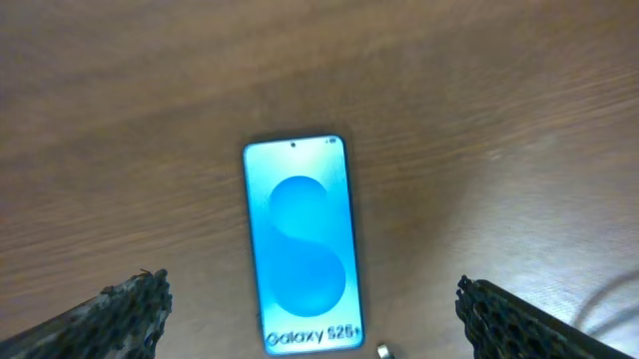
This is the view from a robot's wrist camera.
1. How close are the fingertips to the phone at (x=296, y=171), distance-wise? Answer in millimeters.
146 mm.
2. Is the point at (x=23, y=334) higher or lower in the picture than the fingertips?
Lower.
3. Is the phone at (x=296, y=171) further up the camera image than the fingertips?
Yes.
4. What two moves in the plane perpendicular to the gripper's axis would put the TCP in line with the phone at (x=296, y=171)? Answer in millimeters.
17 mm left / 25 mm down.
